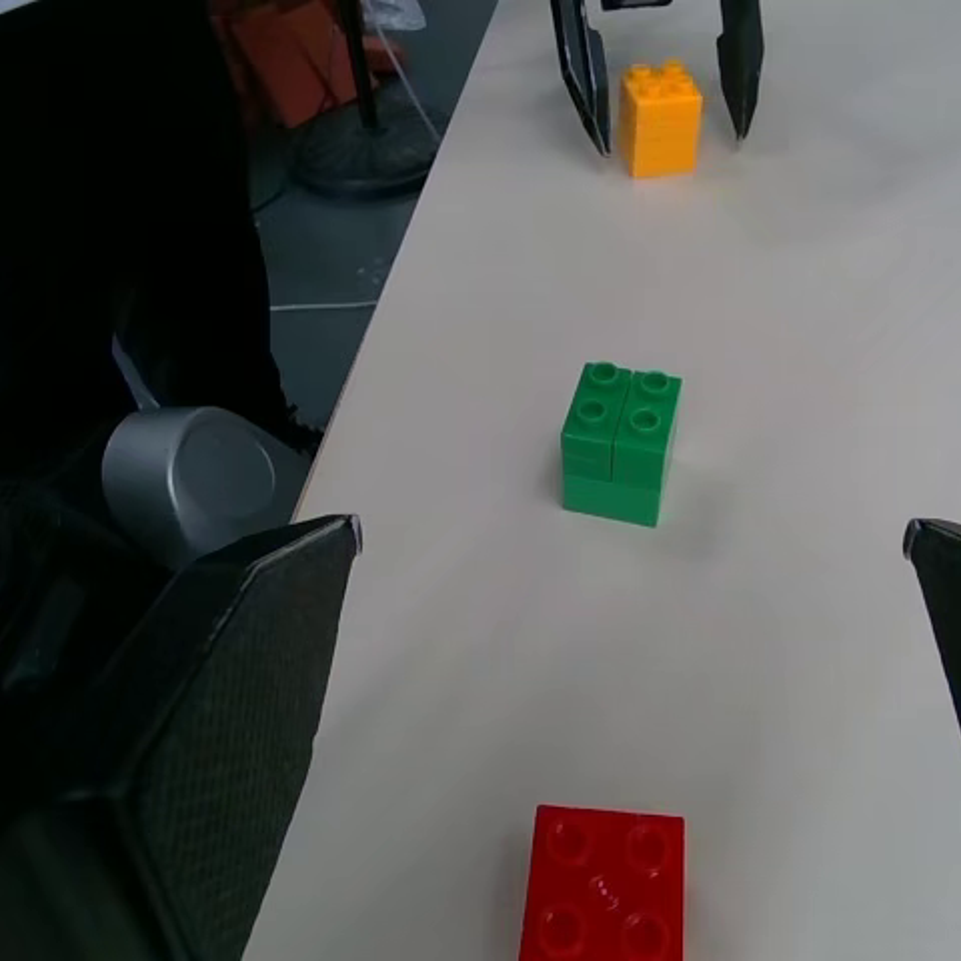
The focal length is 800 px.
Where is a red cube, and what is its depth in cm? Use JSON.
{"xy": [605, 885], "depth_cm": 15.0}
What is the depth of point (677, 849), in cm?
15.4
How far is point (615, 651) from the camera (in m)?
0.22
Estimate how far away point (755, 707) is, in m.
0.21
